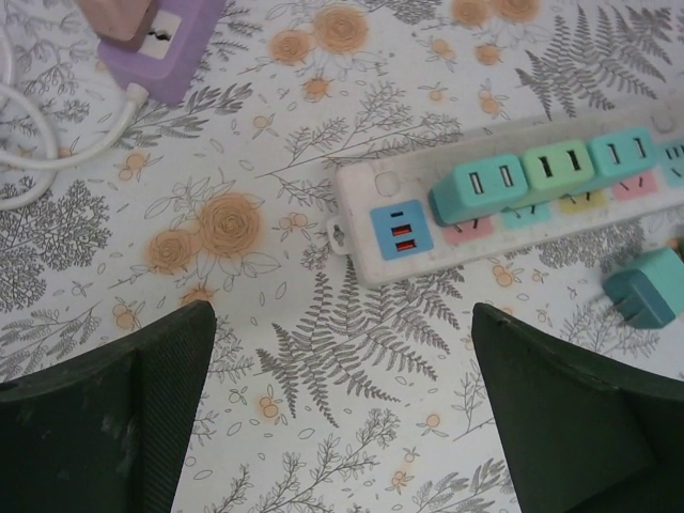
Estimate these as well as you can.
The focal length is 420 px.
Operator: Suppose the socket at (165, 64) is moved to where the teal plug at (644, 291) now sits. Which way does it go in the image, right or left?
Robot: right
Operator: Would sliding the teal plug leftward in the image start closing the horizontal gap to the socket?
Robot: yes
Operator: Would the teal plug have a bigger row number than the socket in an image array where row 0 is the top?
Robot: yes
